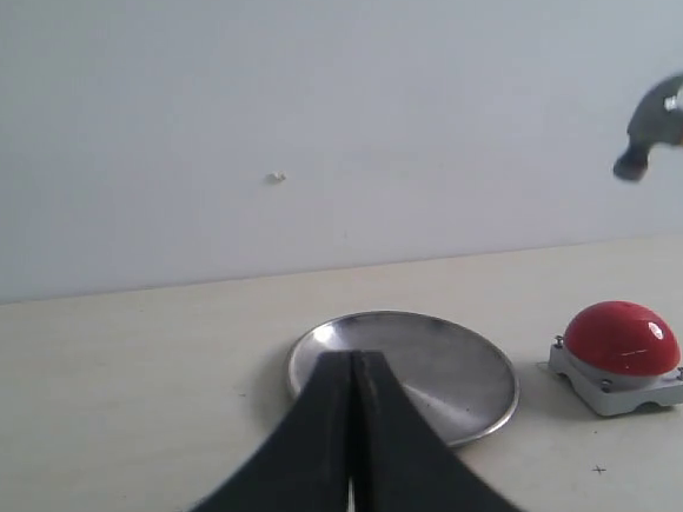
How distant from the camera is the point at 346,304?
0.659m

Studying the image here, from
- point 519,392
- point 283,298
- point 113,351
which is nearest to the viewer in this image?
point 519,392

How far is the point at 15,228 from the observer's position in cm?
62.7

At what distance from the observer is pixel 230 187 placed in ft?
2.209

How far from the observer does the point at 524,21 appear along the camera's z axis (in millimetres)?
691

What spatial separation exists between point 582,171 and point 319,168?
378 millimetres

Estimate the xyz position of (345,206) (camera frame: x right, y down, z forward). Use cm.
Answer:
(0.5, -6.2, 72.4)

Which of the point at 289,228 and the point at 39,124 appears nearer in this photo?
the point at 39,124

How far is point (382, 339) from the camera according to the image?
1.878 ft

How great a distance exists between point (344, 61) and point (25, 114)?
335 mm

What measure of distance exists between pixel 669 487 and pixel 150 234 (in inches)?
21.66

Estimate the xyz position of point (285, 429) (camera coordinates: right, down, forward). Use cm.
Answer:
(-0.8, 2.5, 8.6)

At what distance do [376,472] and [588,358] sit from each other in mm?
461

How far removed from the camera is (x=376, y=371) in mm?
105

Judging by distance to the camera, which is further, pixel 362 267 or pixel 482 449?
pixel 362 267

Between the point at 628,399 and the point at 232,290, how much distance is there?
427 mm

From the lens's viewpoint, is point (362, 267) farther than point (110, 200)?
Yes

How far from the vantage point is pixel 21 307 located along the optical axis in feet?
2.093

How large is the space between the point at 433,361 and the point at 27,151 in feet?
1.507

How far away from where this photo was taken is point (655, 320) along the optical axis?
490 mm

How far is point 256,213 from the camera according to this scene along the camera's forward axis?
695mm

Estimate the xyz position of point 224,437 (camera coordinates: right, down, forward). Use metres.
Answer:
(-0.089, 0.138, 0.449)

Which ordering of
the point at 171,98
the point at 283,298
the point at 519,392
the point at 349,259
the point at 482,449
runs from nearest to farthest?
the point at 482,449 < the point at 519,392 < the point at 171,98 < the point at 283,298 < the point at 349,259
